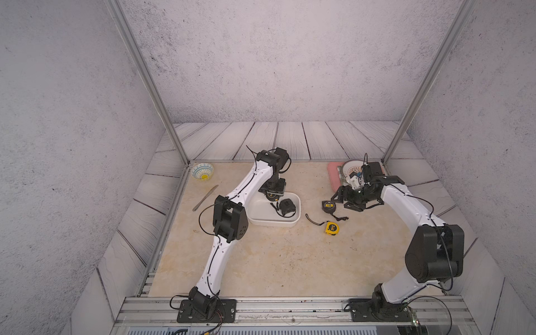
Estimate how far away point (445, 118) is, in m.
0.840
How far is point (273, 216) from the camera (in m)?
0.995
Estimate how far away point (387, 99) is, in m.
0.994
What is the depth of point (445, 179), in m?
0.847
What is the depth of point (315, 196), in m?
1.082
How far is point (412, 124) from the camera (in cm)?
104.0
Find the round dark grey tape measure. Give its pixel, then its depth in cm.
(329, 207), 99.3 cm
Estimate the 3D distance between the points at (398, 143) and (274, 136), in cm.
67.7
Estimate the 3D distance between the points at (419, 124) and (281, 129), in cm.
65.7
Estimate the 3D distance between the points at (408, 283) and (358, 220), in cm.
45.9
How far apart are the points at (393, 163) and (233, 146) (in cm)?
93.1
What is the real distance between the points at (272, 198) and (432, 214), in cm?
57.6
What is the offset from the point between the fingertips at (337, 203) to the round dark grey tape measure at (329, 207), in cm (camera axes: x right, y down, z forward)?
-0.4, 3.3, 11.0
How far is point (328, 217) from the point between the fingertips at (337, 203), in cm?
13.6
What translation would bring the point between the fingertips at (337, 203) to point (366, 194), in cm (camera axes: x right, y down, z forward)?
5.9, -4.9, -14.8
